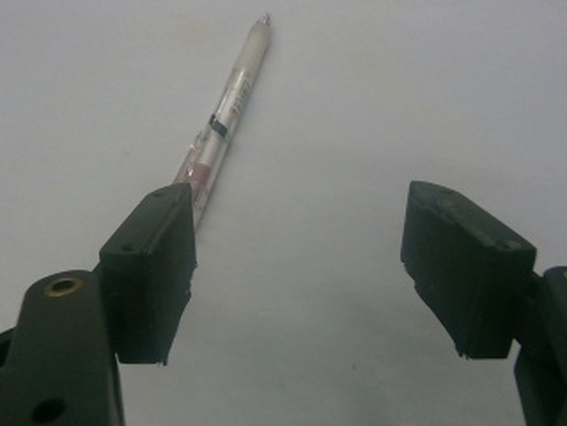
Input: Could you estimate how far the pen is from the camera, in millimeters? Reply in plain English.
Output: 170 mm from the camera.
Input: Does the surface at 555,219 sit beyond the 60 mm mark from the camera? Yes or no?
Output: yes
Input: distance the surface at 535,338 and the surface at 344,102
Report lengths in millimeters. Reply in plain English.
Output: 137 mm or so.
